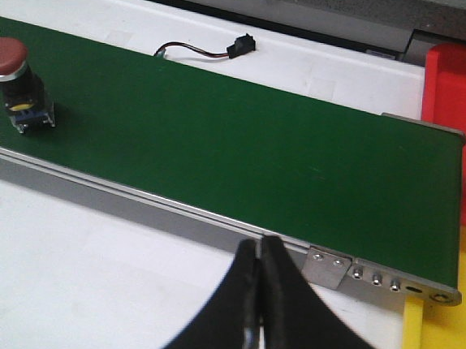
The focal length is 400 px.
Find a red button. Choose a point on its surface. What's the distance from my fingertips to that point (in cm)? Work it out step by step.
Where the fingertips would meet: at (267, 270), depth ~ 11.7 cm
Red button: at (13, 51), depth ~ 29.8 cm
Forward = object depth - fingertip depth = 29.8 - 11.7 = 18.1 cm
Right of the fingertips ~ -18.3 cm
Down from the fingertips ~ -11.2 cm
Total distance = sqrt(forward**2 + right**2 + down**2) = sqrt(18.1**2 + (-18.3)**2 + (-11.2)**2) = 28.1 cm
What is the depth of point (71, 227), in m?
0.378
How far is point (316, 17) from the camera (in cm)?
52.6
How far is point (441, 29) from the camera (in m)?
0.467
